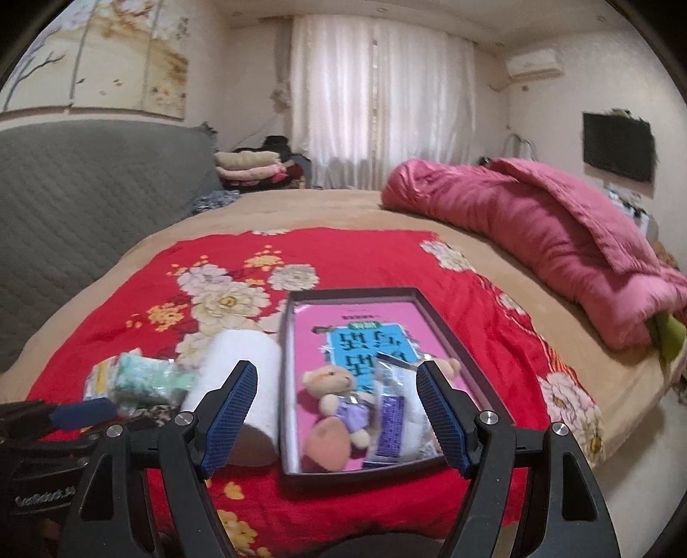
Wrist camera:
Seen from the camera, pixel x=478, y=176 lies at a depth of 946 mm.
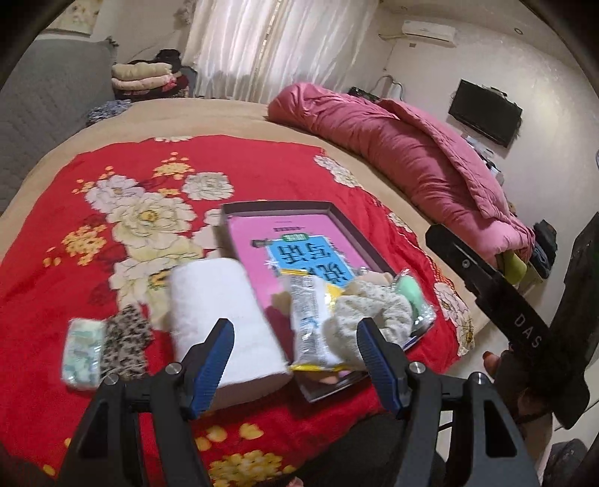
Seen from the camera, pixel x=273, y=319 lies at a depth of 260 mm.
